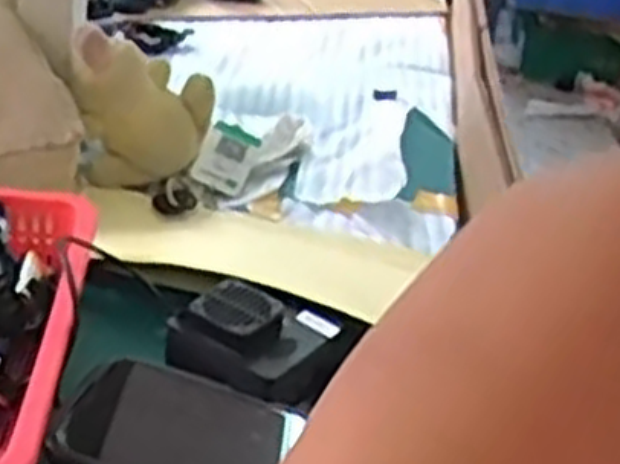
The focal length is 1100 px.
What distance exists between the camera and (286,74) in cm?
100.9

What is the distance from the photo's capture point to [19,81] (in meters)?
0.72

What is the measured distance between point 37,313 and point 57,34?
0.27 m

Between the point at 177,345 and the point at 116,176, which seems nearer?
the point at 177,345

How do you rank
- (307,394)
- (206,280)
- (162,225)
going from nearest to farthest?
(307,394), (206,280), (162,225)

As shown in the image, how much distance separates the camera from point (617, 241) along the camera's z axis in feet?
0.92

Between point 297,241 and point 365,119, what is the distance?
23.8cm

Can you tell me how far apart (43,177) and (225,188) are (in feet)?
0.50

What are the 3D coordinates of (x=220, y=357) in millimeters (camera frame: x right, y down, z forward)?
(-48, 67, 590)

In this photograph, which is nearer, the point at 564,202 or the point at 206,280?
the point at 564,202

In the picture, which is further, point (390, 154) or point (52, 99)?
point (390, 154)

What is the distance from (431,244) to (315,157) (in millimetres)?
131

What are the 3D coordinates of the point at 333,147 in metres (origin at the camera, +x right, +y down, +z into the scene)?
(0.019, -0.071, 0.919)

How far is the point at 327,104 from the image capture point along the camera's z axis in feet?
3.17

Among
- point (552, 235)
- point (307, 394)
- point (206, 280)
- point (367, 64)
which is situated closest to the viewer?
point (552, 235)

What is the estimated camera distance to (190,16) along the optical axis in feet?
3.77

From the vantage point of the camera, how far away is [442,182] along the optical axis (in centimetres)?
87.9

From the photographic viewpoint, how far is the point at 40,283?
1.887 feet

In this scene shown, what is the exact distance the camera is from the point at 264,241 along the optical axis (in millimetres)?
737

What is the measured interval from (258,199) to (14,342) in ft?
0.95

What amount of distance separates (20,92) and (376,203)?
0.27 metres

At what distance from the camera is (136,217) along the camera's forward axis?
75.1cm

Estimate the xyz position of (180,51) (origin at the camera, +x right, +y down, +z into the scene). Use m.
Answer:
(-0.126, -0.177, 1.064)
